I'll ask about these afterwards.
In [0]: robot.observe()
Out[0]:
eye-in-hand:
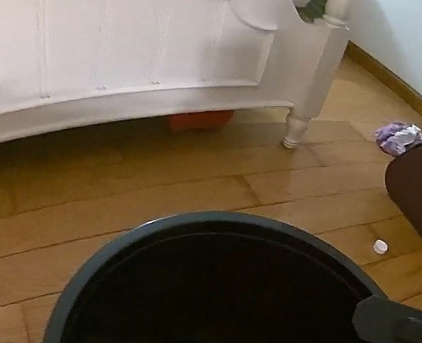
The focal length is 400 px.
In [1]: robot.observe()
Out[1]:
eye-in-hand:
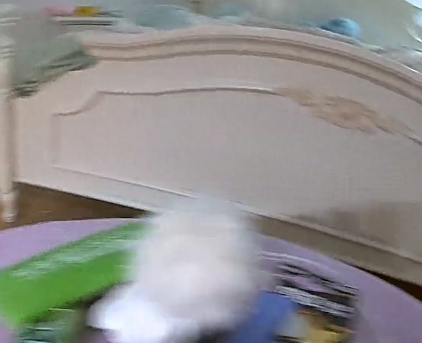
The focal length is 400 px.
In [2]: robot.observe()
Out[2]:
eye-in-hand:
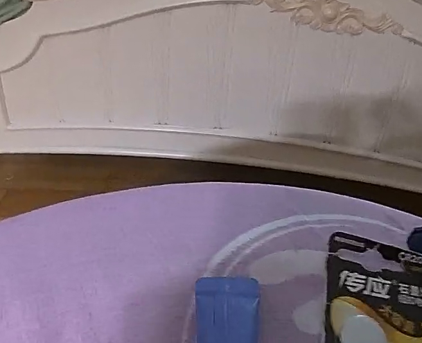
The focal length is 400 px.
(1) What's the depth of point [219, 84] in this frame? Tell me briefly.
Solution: About 89.8 centimeters from the camera.
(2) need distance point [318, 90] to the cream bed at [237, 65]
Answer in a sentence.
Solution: I'd say 19.3 centimeters.
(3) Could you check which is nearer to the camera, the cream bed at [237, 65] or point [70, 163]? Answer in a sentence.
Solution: The cream bed at [237, 65] is closer.
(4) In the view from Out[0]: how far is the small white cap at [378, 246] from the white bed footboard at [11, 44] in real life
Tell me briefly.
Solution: Close to 102.6 centimeters.
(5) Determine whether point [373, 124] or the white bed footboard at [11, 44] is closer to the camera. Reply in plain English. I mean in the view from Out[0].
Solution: The white bed footboard at [11, 44], by the look of it.
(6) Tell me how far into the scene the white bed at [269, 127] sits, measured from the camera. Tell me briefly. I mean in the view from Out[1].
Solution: Around 97.4 centimeters.
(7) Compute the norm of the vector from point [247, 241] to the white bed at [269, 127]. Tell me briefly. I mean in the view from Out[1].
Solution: Roughly 80.5 centimeters.
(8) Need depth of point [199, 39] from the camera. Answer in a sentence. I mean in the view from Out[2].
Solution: It's about 83.7 centimeters away.
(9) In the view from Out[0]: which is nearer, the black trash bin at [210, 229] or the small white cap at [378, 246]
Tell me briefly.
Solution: Should be the black trash bin.
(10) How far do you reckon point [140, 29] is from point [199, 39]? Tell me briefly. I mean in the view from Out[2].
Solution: Approximately 12.7 centimeters.
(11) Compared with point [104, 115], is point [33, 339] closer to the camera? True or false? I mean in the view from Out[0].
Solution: true
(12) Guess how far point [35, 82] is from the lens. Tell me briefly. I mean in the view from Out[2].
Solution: Roughly 89.6 centimeters from the viewpoint.
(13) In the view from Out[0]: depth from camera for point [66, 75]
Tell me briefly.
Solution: 85.0 centimeters, roughly.
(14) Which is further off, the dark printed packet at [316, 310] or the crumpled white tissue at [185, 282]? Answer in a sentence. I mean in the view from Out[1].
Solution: The dark printed packet is the farther one.
